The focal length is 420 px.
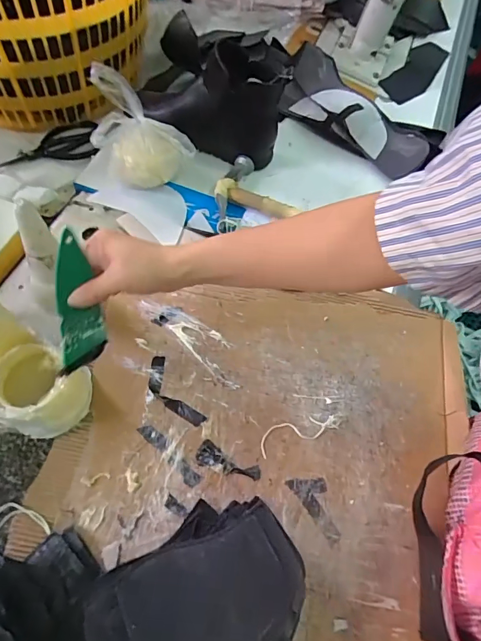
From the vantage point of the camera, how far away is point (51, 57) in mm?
592

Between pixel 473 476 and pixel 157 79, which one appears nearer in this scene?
pixel 473 476

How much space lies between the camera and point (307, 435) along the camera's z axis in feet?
1.46

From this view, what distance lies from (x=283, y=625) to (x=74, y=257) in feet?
1.10

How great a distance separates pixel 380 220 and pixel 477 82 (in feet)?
5.19

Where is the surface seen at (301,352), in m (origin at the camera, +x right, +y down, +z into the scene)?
(0.072, 0.038, 0.492)

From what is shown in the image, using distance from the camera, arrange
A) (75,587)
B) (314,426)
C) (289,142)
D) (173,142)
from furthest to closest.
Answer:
1. (289,142)
2. (173,142)
3. (314,426)
4. (75,587)

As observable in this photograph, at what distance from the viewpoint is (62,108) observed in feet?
2.18

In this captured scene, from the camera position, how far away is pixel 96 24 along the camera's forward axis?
599 mm

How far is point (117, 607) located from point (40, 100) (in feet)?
2.24

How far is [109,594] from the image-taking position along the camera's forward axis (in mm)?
301

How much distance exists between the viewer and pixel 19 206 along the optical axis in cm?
41.0

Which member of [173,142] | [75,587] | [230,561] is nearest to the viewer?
[230,561]

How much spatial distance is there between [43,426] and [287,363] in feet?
0.86

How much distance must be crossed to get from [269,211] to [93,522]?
0.45m

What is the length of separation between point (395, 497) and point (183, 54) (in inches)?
28.78

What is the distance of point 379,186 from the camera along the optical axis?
2.127ft

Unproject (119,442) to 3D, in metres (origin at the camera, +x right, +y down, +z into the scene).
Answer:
(-0.122, 0.124, 0.423)

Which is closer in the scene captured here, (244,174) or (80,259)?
(80,259)

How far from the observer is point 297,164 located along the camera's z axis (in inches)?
26.48

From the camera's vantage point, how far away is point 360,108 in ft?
2.19

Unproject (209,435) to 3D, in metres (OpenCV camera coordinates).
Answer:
(-0.032, 0.120, 0.435)
